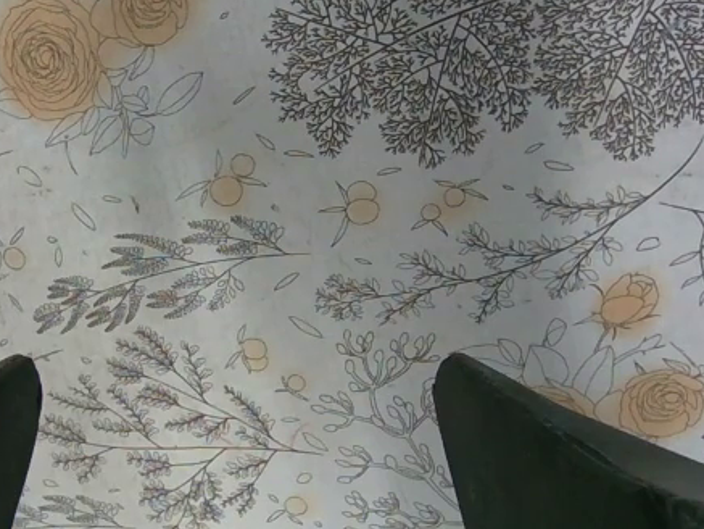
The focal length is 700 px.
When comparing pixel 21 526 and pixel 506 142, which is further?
pixel 21 526

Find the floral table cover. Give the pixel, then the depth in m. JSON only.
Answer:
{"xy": [517, 133], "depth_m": 0.232}

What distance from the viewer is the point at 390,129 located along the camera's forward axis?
234 mm

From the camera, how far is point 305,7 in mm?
223

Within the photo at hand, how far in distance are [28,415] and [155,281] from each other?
0.400 ft

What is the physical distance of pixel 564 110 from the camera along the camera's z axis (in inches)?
9.06

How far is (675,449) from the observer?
261mm

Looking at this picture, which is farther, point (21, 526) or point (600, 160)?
point (21, 526)

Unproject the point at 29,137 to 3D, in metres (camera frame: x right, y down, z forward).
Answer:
(-0.117, -0.046, 0.239)

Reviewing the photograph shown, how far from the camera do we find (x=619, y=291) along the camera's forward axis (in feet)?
0.81

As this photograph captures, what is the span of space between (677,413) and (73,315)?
221 millimetres

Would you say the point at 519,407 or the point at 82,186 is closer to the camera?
the point at 519,407

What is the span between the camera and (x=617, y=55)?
0.23 meters

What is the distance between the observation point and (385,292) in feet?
0.82

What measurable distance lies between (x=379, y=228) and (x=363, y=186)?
0.051ft

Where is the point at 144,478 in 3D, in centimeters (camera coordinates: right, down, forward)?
(-8.6, 8.9, 27.8)

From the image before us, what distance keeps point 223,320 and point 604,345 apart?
13.3cm

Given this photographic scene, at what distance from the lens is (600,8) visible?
221mm
